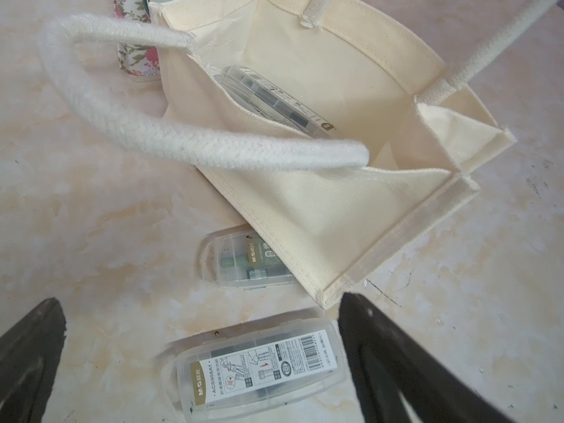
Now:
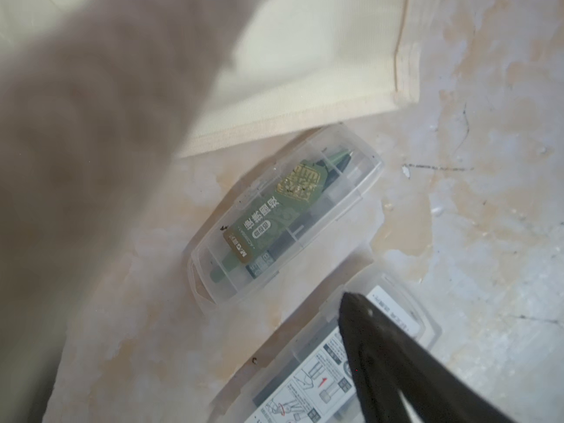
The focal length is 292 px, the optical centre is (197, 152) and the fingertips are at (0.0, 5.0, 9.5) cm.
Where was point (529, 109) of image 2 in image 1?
[442, 295]
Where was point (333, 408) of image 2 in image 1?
[263, 385]
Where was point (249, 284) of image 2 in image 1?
[242, 281]
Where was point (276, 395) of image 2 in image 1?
[230, 356]
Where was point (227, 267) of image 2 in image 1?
[238, 261]
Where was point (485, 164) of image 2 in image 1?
[408, 308]
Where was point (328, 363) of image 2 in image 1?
[273, 356]
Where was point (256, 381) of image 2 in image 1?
[217, 342]
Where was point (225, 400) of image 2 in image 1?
[182, 346]
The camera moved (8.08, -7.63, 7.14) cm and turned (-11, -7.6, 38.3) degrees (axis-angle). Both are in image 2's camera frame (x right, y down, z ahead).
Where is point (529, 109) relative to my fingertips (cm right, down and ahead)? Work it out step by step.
In image 1: (442, 295)
Lens distortion: small, but non-square pixels can throw off triangulation
Estimated depth: about 16.6 cm
Right of the camera: about 18.9 cm
Down from the camera: about -2.2 cm
Offset = (right, down, depth) - fingertips = (18.9, -2.2, 16.6) - (0.0, 5.0, 9.5) = (18.9, -7.2, 7.1) cm
Between the fingers? no
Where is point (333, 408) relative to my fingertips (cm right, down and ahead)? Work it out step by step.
In image 1: (263, 385)
Lens distortion: small
Corrected for the turn = (263, 385) rotated by (11, 7.6, -38.3) degrees = (404, 224)
Disparity in y = 224 - 408 = -184 px
Pixels from centre = 224 - 152 = 72 px
Depth = (focal length * move down - pixels from centre * move ahead) / disparity = (292 * (-7.63) - 72 * 7.14) / (-184) = (-2227.96 - 514.08) / (-184) = -2742.04 / (-184) = 14.9 cm
Right of the camera: about 6.9 cm
Down from the camera: about 12.3 cm
Offset = (right, down, depth) - fingertips = (6.9, 12.3, 14.9) - (0.0, 5.0, 9.5) = (6.9, 7.3, 5.4) cm
Between the fingers? no
